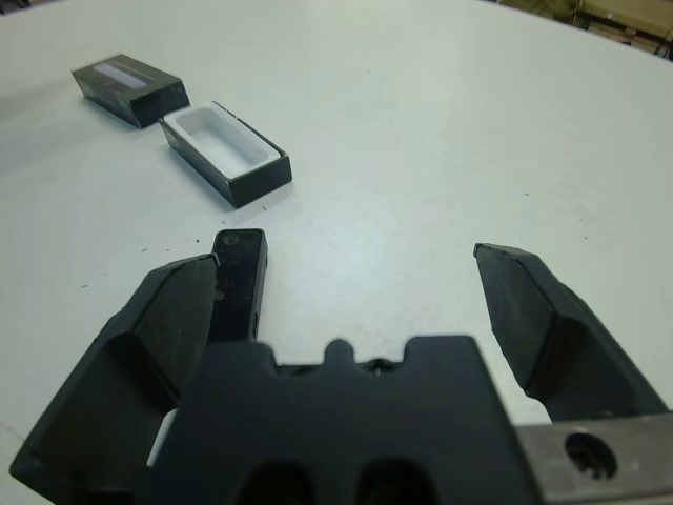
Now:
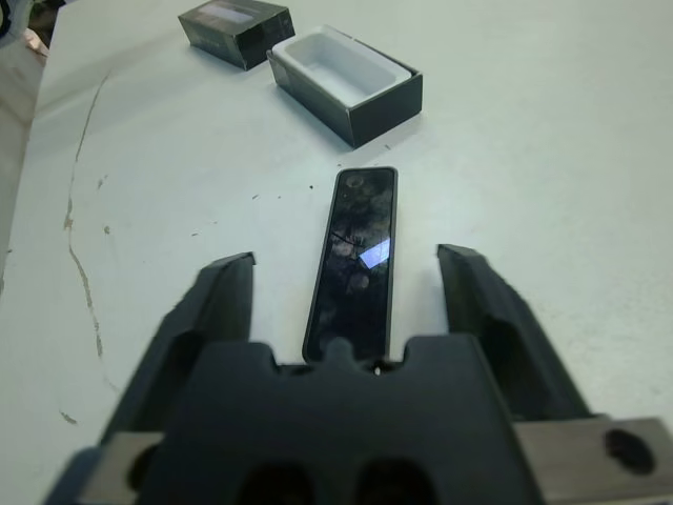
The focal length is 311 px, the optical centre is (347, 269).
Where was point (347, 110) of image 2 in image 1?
[227, 182]
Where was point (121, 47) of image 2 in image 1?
[9, 92]
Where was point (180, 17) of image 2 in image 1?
[74, 73]
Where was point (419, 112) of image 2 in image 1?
[290, 180]
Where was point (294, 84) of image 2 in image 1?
[184, 150]
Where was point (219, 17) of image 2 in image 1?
[114, 79]
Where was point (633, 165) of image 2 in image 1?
[428, 227]
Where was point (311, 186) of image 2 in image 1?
[198, 240]
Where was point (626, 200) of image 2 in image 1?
[420, 251]
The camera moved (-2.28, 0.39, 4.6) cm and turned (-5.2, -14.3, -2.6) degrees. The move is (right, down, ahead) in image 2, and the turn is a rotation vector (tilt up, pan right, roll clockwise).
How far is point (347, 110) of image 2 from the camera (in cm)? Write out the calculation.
Same point in image 1: (227, 182)
Lens distortion: small
Without the rotation = (227, 182) rotated by (5.2, 14.3, 2.6) degrees = (312, 153)
Parallax in y = 153 - 110 = 43 px
Pixels from centre = 153 - 269 = -116 px
Depth = (focal length * move down - pixels from centre * move ahead) / parallax = (311 * 0.39 - (-116) * 4.6) / 43 = (121.29 - (-533.6)) / 43 = 654.89 / 43 = 15.2 cm
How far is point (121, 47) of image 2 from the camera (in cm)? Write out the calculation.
Same point in image 1: (9, 92)
Lens distortion: too large to triangulate
Depth: about 33.1 cm
